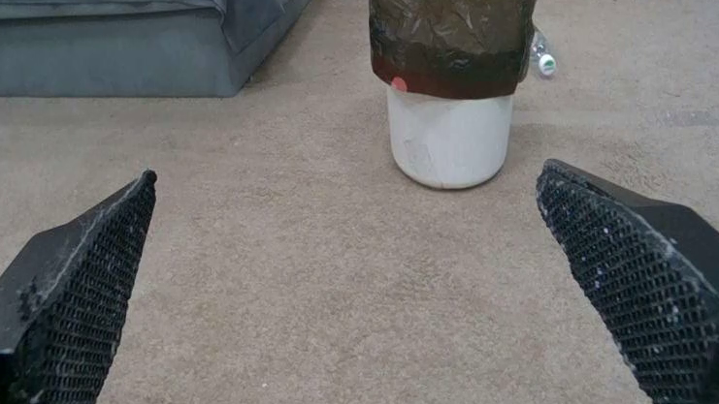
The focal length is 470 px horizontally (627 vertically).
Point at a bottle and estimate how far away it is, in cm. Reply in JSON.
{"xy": [541, 56], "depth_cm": 102.2}
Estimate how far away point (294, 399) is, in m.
0.495
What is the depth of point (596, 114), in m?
0.884
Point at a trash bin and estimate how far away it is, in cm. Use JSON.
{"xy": [451, 3], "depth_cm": 63.0}
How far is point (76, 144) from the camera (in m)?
0.997
